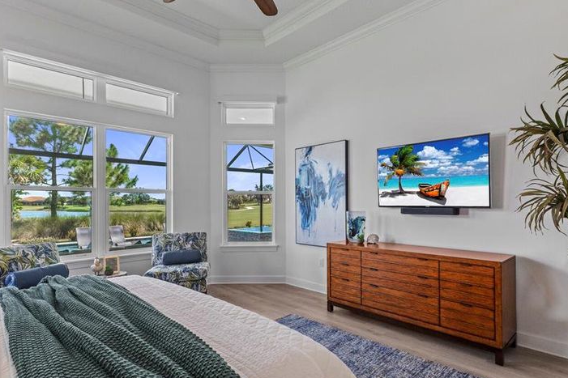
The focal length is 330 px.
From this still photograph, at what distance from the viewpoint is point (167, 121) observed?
4726 millimetres

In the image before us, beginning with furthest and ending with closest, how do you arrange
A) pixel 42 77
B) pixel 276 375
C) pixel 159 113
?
pixel 159 113, pixel 42 77, pixel 276 375

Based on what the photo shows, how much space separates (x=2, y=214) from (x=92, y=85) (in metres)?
1.71

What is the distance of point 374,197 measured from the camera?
3752mm

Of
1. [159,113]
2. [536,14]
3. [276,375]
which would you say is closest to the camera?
[276,375]

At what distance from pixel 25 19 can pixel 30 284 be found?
2759 mm

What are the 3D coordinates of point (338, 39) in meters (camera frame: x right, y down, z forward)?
(0.70, -1.89, 4.22)

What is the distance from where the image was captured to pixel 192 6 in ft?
13.0

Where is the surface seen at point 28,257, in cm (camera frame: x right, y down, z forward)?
(-228, 63, 314)

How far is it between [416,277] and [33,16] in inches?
184

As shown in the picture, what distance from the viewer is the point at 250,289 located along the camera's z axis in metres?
4.58

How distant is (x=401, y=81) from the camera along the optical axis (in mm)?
3579

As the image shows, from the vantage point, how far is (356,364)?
237cm

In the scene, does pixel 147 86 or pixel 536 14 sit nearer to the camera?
pixel 536 14

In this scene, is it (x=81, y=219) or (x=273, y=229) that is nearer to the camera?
(x=81, y=219)

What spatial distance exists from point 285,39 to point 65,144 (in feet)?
9.46

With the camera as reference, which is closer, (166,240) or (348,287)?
(348,287)

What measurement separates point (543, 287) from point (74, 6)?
207 inches

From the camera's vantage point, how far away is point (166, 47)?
15.3ft

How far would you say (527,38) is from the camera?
2661 millimetres

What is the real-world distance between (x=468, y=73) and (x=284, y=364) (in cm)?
311

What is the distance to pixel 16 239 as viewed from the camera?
142 inches

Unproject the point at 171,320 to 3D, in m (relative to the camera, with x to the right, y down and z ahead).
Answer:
(-0.46, 0.55, 1.39)
